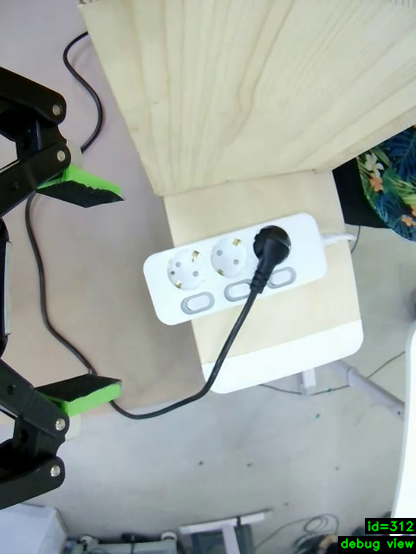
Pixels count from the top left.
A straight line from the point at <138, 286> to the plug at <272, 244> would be 18 cm long.
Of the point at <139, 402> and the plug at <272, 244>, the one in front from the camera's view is the plug at <272, 244>.
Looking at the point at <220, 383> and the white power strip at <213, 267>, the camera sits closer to the white power strip at <213, 267>.
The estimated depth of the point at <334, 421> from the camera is 140 cm.
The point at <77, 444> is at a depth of 130 cm.
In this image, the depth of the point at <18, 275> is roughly 37 cm.
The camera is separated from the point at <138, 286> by 38 cm.
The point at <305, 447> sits 139 cm from the camera.
